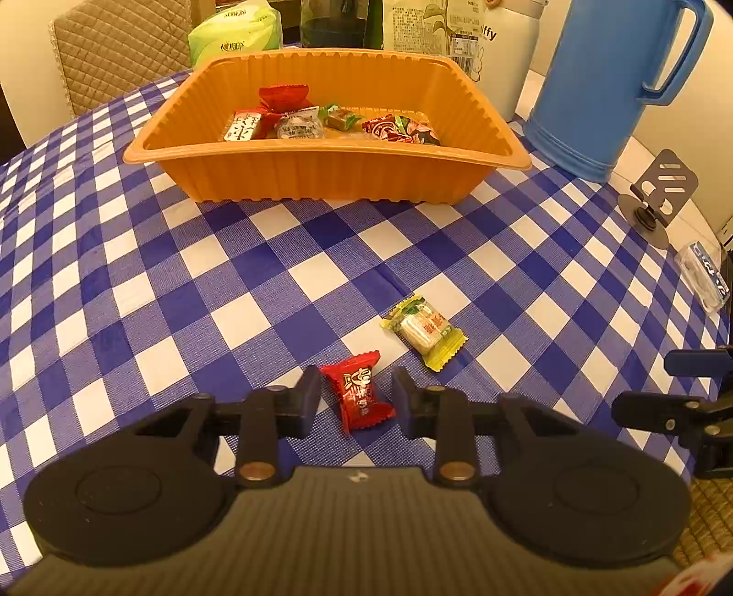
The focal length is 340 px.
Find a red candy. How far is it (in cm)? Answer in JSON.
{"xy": [349, 377], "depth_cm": 15.9}
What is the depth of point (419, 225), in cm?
24.2
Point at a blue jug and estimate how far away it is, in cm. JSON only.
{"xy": [609, 63], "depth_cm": 21.0}
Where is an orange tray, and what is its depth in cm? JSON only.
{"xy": [182, 137], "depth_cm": 22.8}
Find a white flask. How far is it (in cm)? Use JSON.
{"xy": [510, 31], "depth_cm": 26.1}
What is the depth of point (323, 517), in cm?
4.8
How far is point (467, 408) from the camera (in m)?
0.086
